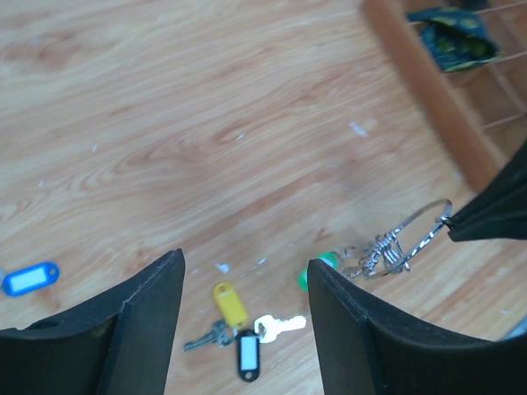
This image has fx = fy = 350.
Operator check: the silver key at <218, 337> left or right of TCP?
left
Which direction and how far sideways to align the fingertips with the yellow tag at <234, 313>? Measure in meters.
left by 0.011
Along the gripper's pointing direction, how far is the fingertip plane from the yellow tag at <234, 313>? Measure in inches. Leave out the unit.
2.7
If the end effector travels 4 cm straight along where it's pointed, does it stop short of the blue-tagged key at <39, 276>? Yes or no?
yes
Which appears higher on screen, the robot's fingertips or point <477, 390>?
the robot's fingertips
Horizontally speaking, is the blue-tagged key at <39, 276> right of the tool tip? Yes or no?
no
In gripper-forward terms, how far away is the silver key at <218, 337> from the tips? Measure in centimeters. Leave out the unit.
4.8
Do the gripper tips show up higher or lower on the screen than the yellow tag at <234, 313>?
higher
